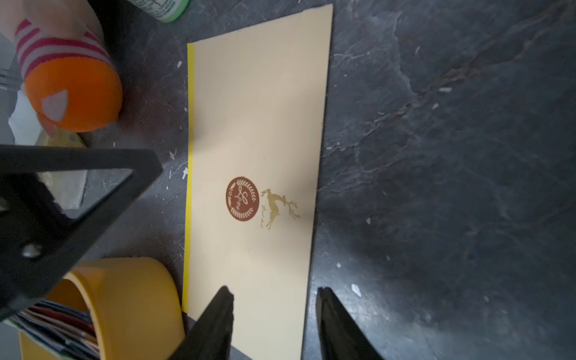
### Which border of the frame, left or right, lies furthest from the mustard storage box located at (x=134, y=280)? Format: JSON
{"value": "right"}

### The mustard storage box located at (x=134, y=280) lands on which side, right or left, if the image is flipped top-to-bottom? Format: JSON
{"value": "left"}

